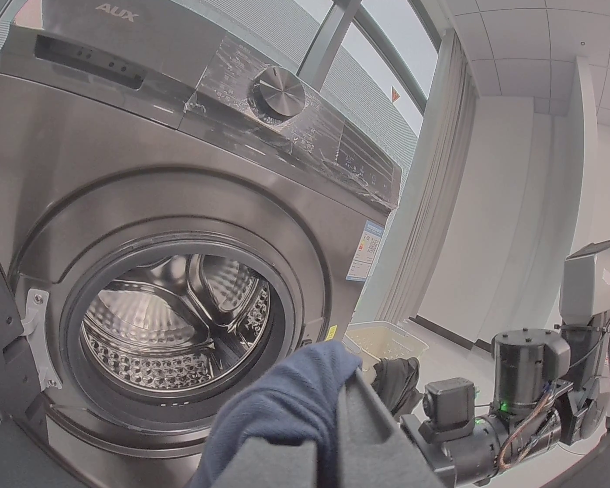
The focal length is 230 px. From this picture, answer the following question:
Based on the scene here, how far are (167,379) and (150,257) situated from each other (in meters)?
0.316

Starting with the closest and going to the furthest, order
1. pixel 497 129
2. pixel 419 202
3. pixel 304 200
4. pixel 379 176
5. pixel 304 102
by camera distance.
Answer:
pixel 304 102
pixel 304 200
pixel 379 176
pixel 419 202
pixel 497 129

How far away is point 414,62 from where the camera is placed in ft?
4.341

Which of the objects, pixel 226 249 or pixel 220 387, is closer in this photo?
pixel 226 249

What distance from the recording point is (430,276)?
7.160 ft

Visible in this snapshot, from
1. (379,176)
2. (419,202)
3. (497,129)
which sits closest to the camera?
(379,176)

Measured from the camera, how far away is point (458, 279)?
6.606 feet

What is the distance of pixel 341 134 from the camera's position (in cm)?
29.3

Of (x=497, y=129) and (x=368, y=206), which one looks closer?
(x=368, y=206)

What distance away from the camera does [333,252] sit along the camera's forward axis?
0.352m

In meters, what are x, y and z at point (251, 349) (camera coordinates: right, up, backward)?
(-0.103, -0.203, -0.411)

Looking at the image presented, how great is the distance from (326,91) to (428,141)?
0.944 m

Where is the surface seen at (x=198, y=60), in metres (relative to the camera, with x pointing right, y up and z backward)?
(-0.101, 0.167, -0.163)

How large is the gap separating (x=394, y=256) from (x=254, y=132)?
1.521m

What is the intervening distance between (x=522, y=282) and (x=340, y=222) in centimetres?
242.2

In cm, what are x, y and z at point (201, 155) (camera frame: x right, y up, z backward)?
(-10.1, 8.4, -20.1)

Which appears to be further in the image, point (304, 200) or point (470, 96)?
point (470, 96)

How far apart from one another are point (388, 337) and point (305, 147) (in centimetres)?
96.9

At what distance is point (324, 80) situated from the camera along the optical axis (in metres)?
0.941

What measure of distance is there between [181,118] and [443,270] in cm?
253.1

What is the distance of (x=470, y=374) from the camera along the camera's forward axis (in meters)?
1.319

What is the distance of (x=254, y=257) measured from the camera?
275 millimetres

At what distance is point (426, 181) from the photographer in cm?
150.6
